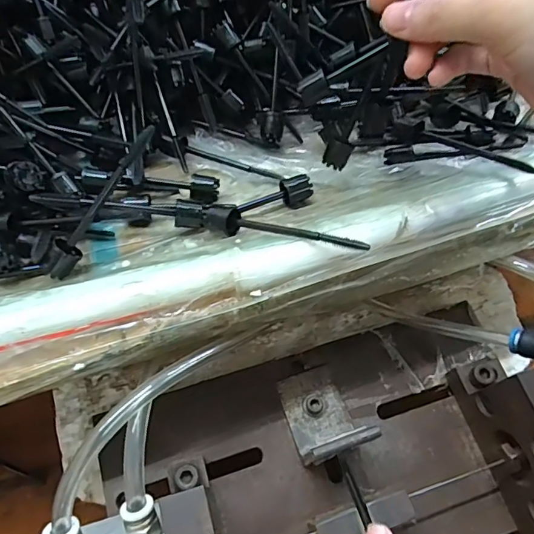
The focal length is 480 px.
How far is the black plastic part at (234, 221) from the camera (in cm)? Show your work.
Edge pixels: (174, 223), (366, 243)
Physical size ~ 9.7 cm
Size in pixels = sqrt((366 - 174)**2 + (243 - 223)**2) = 193 px
Distance = focal length * physical size / size in pixels = 480 * 9.7 / 193 = 24.1 cm
